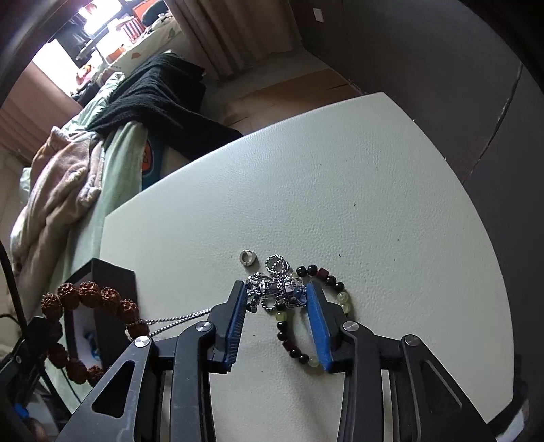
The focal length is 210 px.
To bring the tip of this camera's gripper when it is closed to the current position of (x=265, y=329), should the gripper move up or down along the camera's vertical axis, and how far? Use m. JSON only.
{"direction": "down", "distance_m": 0.033}

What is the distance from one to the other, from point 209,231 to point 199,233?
0.44 inches

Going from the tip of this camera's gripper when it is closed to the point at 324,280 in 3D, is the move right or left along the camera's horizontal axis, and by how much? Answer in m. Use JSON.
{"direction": "right", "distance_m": 0.032}

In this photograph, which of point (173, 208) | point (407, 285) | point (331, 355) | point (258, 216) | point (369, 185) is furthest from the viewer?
point (173, 208)

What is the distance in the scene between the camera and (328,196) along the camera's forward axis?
161mm

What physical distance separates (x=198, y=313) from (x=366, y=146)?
20.7 cm

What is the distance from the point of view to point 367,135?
16.8 cm

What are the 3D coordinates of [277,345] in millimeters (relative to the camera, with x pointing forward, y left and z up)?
(134, -2, -80)

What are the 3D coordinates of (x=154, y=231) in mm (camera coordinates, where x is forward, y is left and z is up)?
(209, 135, 3)

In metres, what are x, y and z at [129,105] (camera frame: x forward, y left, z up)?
(0.416, 0.425, 0.376)

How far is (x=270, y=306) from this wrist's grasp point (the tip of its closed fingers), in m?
0.022

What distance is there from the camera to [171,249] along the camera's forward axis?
0.629 feet

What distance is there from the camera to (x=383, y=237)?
0.137 metres

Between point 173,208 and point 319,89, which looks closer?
point 173,208

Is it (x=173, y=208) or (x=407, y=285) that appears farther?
(x=173, y=208)

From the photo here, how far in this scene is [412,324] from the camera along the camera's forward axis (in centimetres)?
10.9

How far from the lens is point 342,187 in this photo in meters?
0.160

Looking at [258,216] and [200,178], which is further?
[200,178]

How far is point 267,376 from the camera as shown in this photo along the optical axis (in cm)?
12.8

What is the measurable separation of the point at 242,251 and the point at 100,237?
28.7cm

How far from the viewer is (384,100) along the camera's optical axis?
0.175 metres

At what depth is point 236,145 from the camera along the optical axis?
0.214 metres

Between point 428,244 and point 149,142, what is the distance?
26.04 inches

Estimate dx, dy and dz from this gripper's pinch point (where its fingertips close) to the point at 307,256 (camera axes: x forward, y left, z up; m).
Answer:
(0.021, -0.022, 0.020)

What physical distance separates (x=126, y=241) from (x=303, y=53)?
1553 millimetres

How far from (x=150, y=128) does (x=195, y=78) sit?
55.5cm

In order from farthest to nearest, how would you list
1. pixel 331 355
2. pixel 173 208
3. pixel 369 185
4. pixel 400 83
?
pixel 400 83
pixel 173 208
pixel 369 185
pixel 331 355
